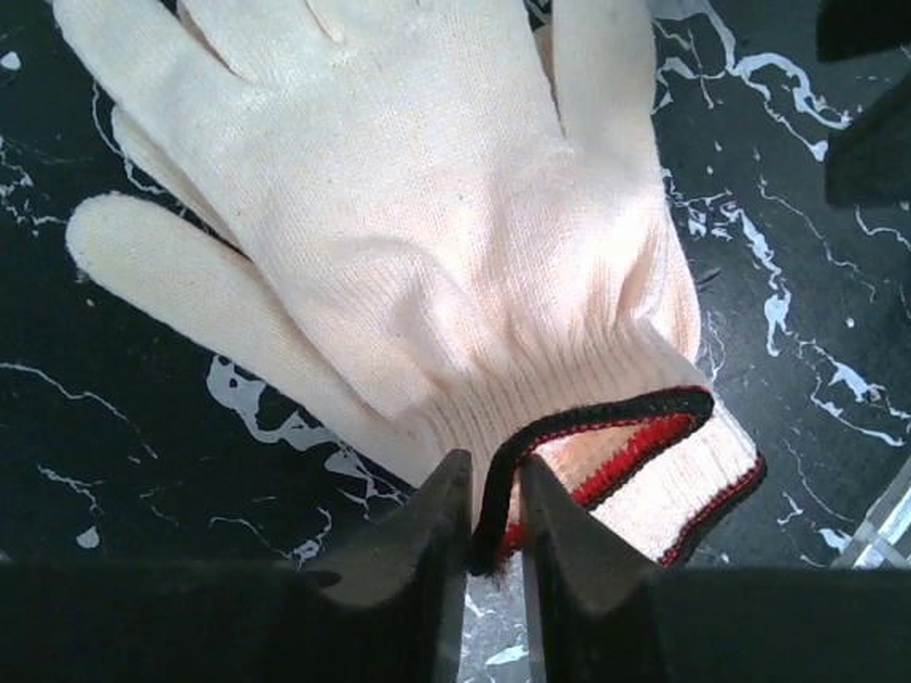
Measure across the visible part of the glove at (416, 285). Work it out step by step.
Actual span ≈ 16.5 cm
Endpoints: (102, 285), (692, 285)
Apparent span = 692 − 102 = 590 px
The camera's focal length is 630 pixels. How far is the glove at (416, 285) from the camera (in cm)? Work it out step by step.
Depth = focal length × actual span / apparent span = 630 × 16.5 / 590 = 17.6 cm
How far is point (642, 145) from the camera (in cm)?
18.2
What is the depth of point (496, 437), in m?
0.16
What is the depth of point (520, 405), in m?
0.17
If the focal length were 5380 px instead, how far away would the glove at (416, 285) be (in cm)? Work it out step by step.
Depth = focal length × actual span / apparent span = 5380 × 16.5 / 590 = 150.5 cm
